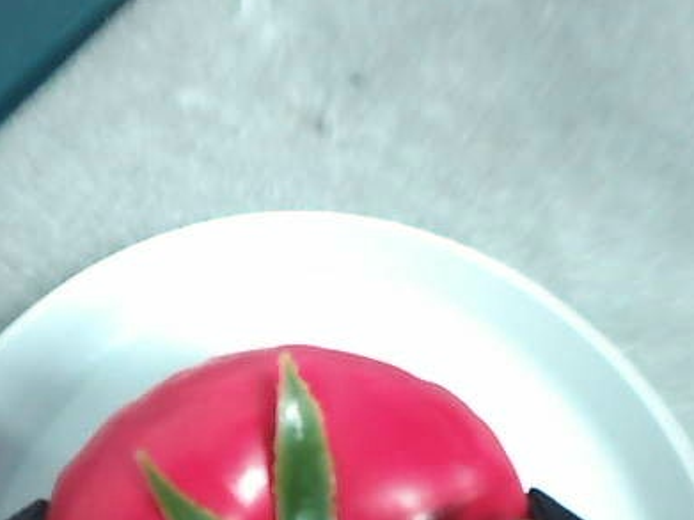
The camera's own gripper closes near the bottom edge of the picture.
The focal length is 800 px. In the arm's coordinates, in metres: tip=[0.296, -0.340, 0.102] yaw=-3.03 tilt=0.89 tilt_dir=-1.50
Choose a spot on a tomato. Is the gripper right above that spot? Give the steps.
Tomato: pixel (245, 503)
Spot straight below the gripper: (298, 517)
Error right in the image ~ -0.008 m
Error up in the image ~ -0.002 m
Image right, in the arm's axes = (cos(yaw), sin(yaw)) = (cos(-3.03), sin(-3.03)) = (-0.994, -0.111)
Image up, in the arm's axes = (-sin(yaw), cos(yaw)) = (0.111, -0.994)
Move = error right * image right + error up * image up = -0.008 * (-0.994, -0.111) + (-0.002) * (0.111, -0.994) = (0.008, 0.003) m
Goal = tip + move = (0.296, -0.340) + (0.008, 0.003) = (0.304, -0.337) m
Length of the move = sqrt(0.008**2 + 0.003**2) = 0.009 m
Lined up (within 0.02 m)? 0.009 < 0.02, so yes
